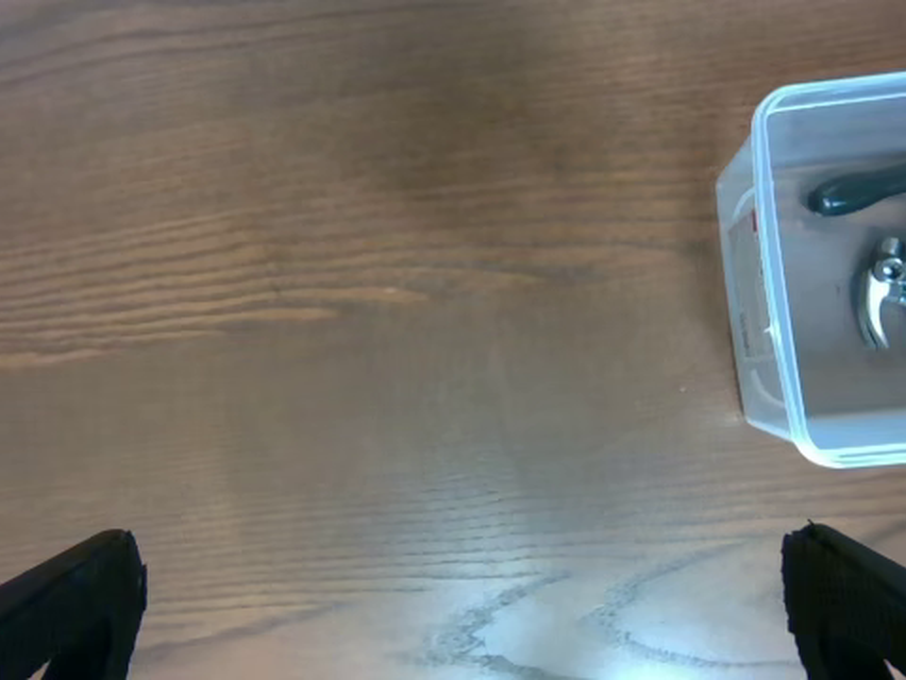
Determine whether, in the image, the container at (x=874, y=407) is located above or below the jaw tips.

above

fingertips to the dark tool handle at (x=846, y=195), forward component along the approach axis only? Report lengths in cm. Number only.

30.2

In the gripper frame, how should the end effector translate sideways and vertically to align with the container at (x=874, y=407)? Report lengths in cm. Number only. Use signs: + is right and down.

[24.3, 13.3]

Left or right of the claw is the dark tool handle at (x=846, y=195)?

right

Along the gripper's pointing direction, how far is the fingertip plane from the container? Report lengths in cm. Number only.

25.5

